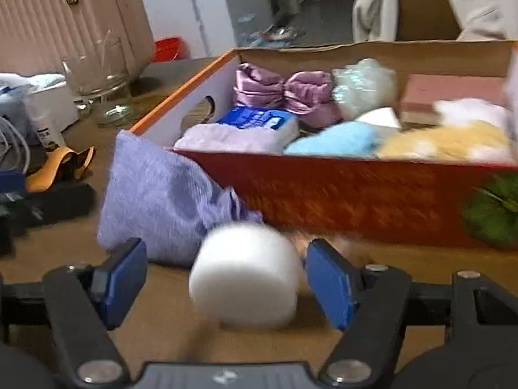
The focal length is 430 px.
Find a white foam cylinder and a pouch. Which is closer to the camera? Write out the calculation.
White foam cylinder: at (246, 275), depth: about 20.9 cm
Pouch: at (163, 209), depth: about 27.9 cm
Compare the depths: 20.9 < 27.9
Closer to the camera: white foam cylinder
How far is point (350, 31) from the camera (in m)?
3.24
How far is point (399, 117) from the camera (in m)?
0.38
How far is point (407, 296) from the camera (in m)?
0.08
